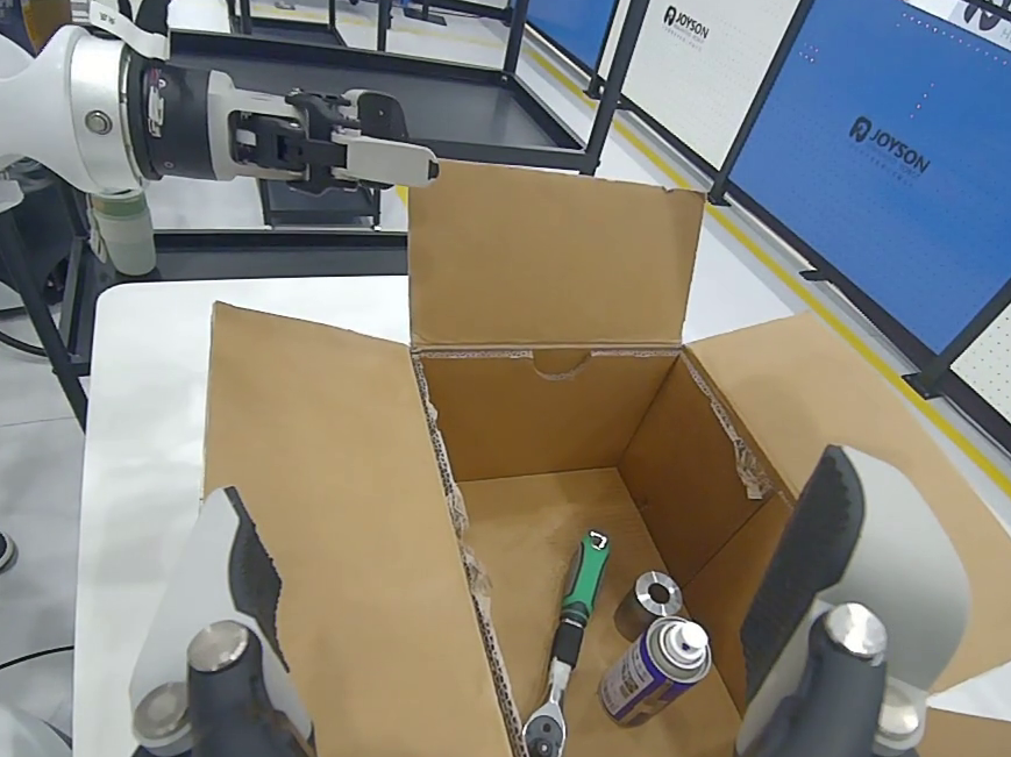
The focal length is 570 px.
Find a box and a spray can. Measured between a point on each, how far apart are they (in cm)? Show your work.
Box: pixel (420, 491), depth ~ 30.5 cm
Spray can: pixel (668, 657), depth ~ 33.7 cm
Offset in the image plane ~ 17.4 cm
Depth offset = 33.7 - 30.5 = 3.2 cm
Straight-line distance = sqrt(offset in the image plane**2 + depth offset**2) = sqrt(17.4**2 + 3.2**2) = 17.7 cm
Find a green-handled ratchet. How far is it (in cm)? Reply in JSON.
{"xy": [545, 734], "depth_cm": 36.4}
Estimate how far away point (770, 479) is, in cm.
38.5
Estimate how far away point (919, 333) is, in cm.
225.0
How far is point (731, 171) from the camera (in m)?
2.88
